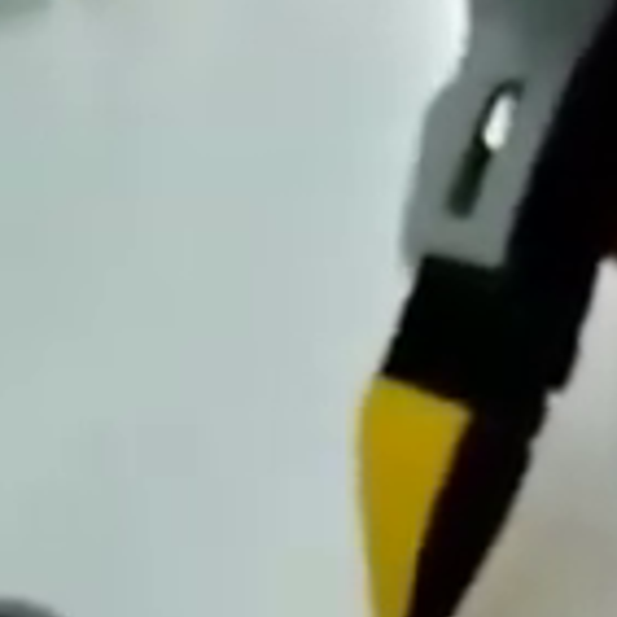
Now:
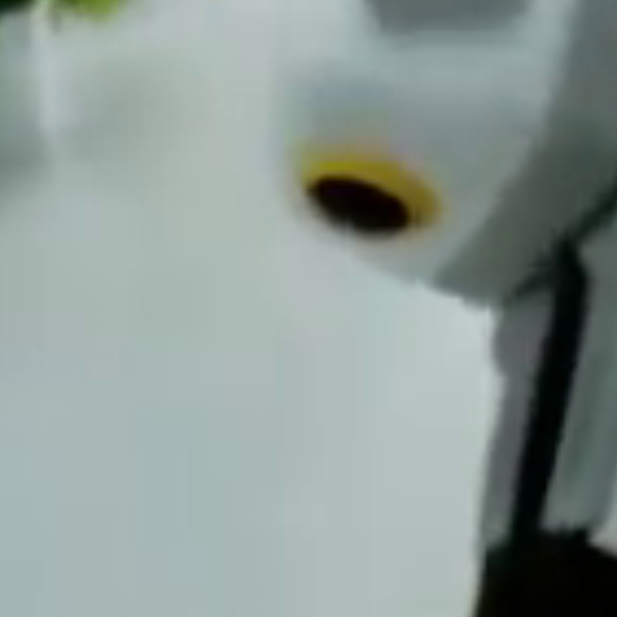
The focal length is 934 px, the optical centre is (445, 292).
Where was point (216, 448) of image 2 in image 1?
[179, 231]
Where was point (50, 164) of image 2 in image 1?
[58, 8]
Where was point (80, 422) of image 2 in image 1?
[37, 203]
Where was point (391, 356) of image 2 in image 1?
[382, 169]
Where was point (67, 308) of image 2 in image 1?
[45, 113]
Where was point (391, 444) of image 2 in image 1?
[372, 240]
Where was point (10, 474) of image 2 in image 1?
out of view
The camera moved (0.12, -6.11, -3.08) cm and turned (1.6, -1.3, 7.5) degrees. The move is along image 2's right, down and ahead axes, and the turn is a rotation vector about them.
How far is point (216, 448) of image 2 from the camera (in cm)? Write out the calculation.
Match in image 1: (179, 231)
Lens distortion: too large to triangulate
Depth by eye ≈ 35.0 cm
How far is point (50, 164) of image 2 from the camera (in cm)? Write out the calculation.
Match in image 1: (58, 8)
Lens distortion: too large to triangulate
Depth by eye ≈ 72.2 cm
